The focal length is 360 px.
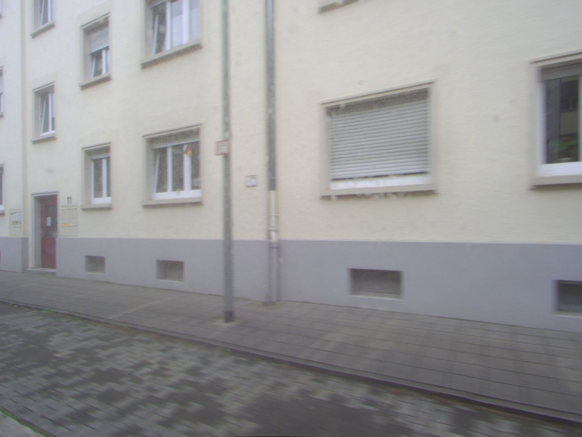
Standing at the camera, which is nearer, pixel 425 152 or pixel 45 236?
pixel 425 152

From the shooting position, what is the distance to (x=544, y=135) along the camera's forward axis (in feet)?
16.3

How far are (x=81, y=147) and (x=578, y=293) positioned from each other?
10.5 meters

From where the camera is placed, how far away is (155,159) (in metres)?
8.24

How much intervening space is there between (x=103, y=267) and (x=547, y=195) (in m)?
9.23

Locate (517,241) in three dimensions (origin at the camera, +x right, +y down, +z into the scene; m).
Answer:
(2.97, 0.30, 4.89)

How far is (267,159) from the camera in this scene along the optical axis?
6533 millimetres

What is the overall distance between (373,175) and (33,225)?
10.4 metres

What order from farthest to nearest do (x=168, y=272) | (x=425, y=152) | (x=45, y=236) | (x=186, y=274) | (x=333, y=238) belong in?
(x=45, y=236)
(x=168, y=272)
(x=186, y=274)
(x=333, y=238)
(x=425, y=152)

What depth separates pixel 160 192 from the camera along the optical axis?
829cm

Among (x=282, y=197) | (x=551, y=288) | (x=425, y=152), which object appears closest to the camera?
(x=551, y=288)

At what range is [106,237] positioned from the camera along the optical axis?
8636 millimetres

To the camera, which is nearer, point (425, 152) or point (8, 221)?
point (425, 152)

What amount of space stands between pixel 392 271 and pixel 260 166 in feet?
9.41

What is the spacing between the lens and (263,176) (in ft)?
21.3

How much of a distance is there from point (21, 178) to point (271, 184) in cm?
911

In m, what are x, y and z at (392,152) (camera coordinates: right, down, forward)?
(1.61, -1.01, 5.78)

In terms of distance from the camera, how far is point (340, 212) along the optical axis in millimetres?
6031

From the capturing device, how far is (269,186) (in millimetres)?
6559

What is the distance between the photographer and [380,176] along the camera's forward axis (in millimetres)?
5897

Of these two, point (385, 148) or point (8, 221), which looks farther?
point (8, 221)

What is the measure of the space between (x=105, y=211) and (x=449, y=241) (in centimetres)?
769

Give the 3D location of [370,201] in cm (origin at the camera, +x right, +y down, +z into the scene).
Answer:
(127, -26, 580)
